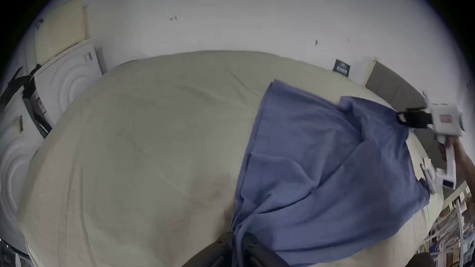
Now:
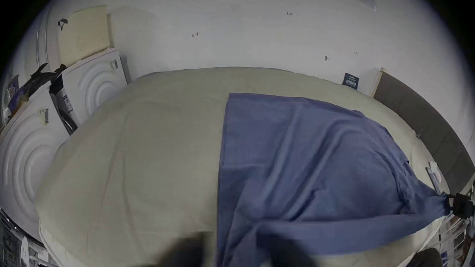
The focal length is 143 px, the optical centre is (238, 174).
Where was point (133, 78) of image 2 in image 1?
[108, 68]
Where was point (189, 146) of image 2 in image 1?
[145, 151]
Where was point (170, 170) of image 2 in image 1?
[122, 185]
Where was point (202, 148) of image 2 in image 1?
[158, 153]
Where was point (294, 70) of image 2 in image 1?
[280, 54]
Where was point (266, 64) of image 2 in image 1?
[250, 47]
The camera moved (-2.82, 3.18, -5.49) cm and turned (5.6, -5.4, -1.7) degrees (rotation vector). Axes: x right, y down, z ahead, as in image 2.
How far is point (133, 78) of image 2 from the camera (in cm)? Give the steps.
In image 1: (108, 68)
Lens distortion: too large to triangulate
Depth by eye ≈ 82.6 cm
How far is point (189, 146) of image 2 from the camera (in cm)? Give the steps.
In image 1: (145, 151)
Lens distortion: too large to triangulate
Depth by eye ≈ 24.6 cm
